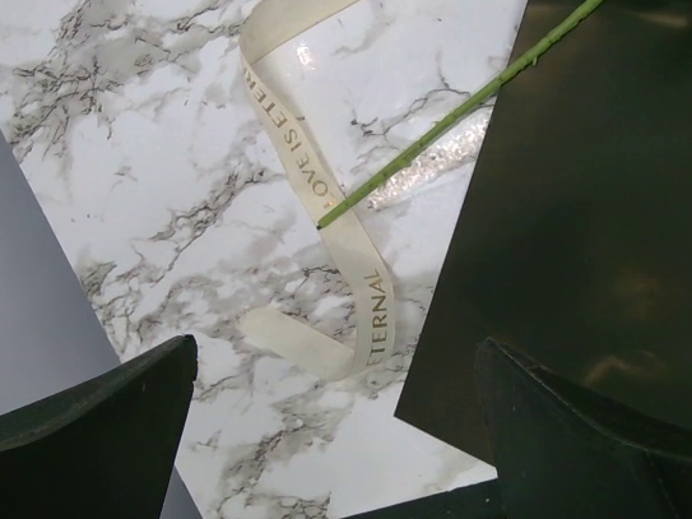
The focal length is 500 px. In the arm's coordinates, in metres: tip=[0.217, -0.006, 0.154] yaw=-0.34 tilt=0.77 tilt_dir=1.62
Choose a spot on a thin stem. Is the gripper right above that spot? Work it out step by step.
Thin stem: at (400, 162)
Going straight down, the gripper lands at: (432, 276)
Gap right in the picture ≈ -0.018 m
Gap up in the picture ≈ 0.063 m
Picture right, in the arm's axes = (cos(yaw), sin(yaw)) = (cos(-0.34), sin(-0.34)) = (0.943, -0.333)
Picture up, in the arm's axes = (-sin(yaw), cos(yaw)) = (0.333, 0.943)
Move = gap right · picture right + gap up · picture up = -0.018 · (0.943, -0.333) + 0.063 · (0.333, 0.943) = (0.004, 0.065) m
New position = tip + move = (0.217, -0.006) + (0.004, 0.065) = (0.221, 0.059) m
Length of the move = √(0.004² + 0.065²) = 0.065 m
Lined up (within 0.02 m)? 0.065 ≥ 0.02, so no
